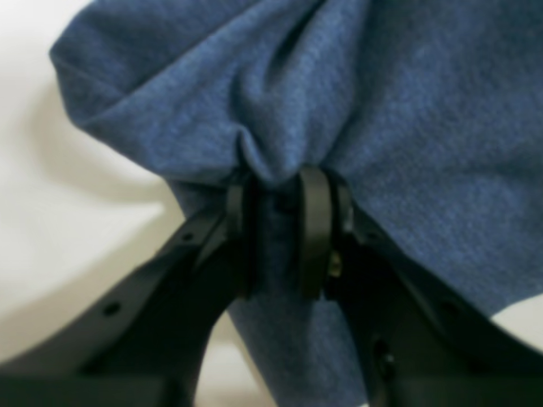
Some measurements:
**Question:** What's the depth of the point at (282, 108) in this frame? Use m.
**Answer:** 0.099

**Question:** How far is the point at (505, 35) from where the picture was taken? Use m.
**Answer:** 0.101

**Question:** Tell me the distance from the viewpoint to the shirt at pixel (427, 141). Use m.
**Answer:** 0.106

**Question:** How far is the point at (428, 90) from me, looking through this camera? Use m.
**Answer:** 0.104

